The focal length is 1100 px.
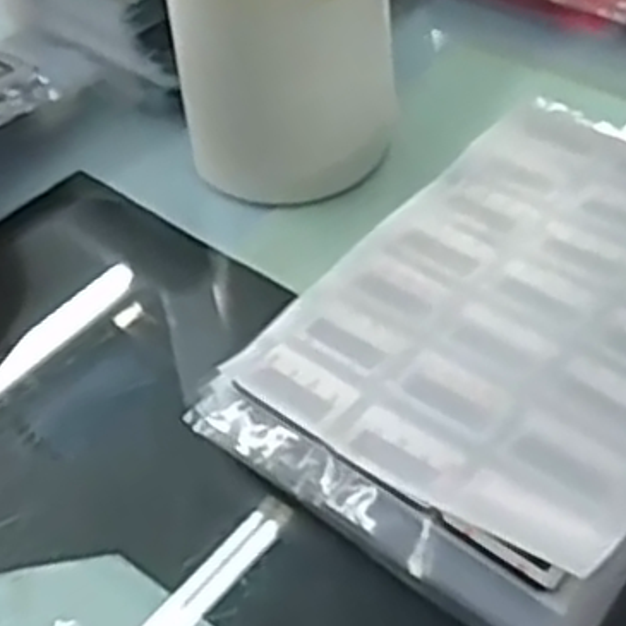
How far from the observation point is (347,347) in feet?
1.83

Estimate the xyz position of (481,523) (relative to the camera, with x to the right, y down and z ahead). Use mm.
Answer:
(71, 88, 484)

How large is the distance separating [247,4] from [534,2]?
0.915 feet

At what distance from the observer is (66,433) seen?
22.84 inches

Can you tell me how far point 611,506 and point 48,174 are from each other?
43.1 cm

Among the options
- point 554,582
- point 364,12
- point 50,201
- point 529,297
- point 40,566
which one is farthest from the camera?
point 50,201

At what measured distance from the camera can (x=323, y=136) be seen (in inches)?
26.31

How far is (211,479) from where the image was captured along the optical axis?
0.55 meters

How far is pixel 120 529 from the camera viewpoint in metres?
0.54

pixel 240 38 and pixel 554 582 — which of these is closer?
pixel 554 582

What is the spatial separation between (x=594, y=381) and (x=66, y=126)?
1.346ft

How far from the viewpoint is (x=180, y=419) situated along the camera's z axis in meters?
0.57

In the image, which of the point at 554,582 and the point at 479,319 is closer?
the point at 554,582

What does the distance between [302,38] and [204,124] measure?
9.8cm

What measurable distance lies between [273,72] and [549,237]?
0.611ft

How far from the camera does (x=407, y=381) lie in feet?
1.78

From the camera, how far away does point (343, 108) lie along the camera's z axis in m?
0.67

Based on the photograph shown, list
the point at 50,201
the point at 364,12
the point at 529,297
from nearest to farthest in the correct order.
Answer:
the point at 529,297, the point at 364,12, the point at 50,201

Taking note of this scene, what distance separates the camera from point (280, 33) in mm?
628

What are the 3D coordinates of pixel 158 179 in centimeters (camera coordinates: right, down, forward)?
(-10.5, -9.1, 74.0)

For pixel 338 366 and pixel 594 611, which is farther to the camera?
pixel 338 366

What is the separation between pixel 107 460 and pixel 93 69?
32.6 cm

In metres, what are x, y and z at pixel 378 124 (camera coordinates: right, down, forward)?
(0.042, -0.121, 0.700)
